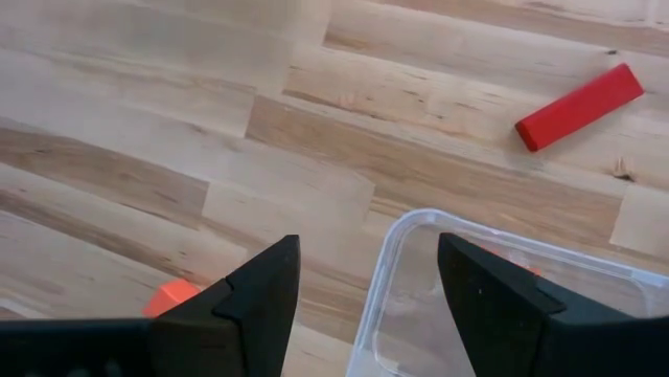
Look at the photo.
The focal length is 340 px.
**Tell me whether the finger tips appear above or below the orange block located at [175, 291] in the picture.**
above

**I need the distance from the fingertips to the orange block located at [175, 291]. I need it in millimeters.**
around 225 mm

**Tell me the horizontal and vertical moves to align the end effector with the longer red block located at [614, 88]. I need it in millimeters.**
175 mm to the right / 39 mm up

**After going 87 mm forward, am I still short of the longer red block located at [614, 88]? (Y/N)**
Y

